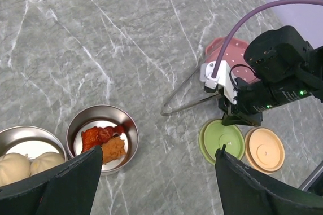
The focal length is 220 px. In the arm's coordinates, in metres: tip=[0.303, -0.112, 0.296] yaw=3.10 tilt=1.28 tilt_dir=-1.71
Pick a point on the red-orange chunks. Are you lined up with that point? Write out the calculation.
Red-orange chunks: pixel (91, 138)
Going straight down, the gripper lands at: (115, 191)
Offset right in the picture ≈ -0.054 m
Offset up in the picture ≈ 0.084 m
Picture right, in the arm's axes = (cos(yaw), sin(yaw)) = (cos(3.10), sin(3.10)) = (-0.999, 0.042)
Picture up, in the arm's axes = (-sin(yaw), cos(yaw)) = (-0.042, -0.999)
Move = offset right · picture right + offset up · picture up = -0.054 · (-0.999, 0.042) + 0.084 · (-0.042, -0.999) = (0.050, -0.086) m
New position = tip + move = (0.303, -0.112) + (0.050, -0.086) = (0.353, -0.198) m
Distance to move = √(0.050² + (-0.086)²) = 0.099 m
Lined up (within 0.02 m)? 0.099 ≥ 0.02, so no
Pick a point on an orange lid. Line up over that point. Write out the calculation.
Orange lid: pixel (264, 150)
Going straight down, the gripper lands at: (115, 191)
Offset right in the picture ≈ 0.339 m
Offset up in the picture ≈ 0.109 m
Picture right, in the arm's axes = (cos(yaw), sin(yaw)) = (cos(3.10), sin(3.10)) = (-0.999, 0.042)
Picture up, in the arm's axes = (-sin(yaw), cos(yaw)) = (-0.042, -0.999)
Move = offset right · picture right + offset up · picture up = 0.339 · (-0.999, 0.042) + 0.109 · (-0.042, -0.999) = (-0.343, -0.095) m
New position = tip + move = (0.303, -0.112) + (-0.343, -0.095) = (-0.040, -0.207) m
Distance to move = √((-0.343)² + (-0.095)²) = 0.356 m
Lined up before moving (within 0.02 m)? 0.356 ≥ 0.02, so no
